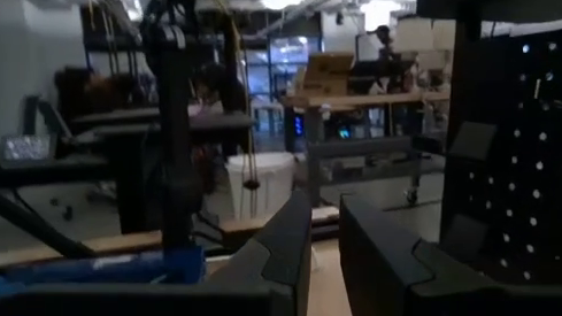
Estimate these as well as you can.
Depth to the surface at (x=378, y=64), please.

around 96.3 in

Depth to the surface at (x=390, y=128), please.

around 115.9 in

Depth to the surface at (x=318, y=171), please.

around 98.2 in

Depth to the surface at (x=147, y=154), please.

around 39.6 in

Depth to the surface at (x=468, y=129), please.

around 19.3 in

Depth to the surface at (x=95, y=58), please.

around 185.9 in

